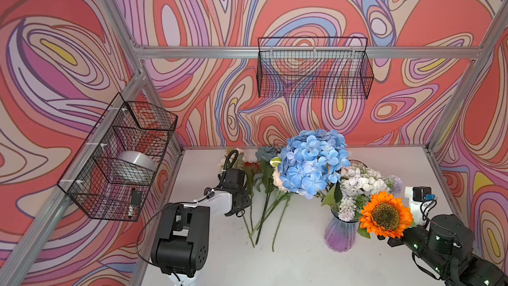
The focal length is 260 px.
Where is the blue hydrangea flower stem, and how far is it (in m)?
(309, 158), 0.557 m
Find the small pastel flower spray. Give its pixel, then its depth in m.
(277, 161), 0.642 m
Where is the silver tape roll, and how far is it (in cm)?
(131, 167), 71.2 cm
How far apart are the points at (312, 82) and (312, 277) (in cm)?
72.4
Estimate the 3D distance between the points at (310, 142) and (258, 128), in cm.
66.7
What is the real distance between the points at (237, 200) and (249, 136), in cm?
53.5
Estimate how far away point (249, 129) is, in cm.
120.6
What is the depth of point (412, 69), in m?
1.01
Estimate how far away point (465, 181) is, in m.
1.04
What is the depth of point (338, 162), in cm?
55.7
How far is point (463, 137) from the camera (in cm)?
106.0
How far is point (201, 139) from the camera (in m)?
1.24
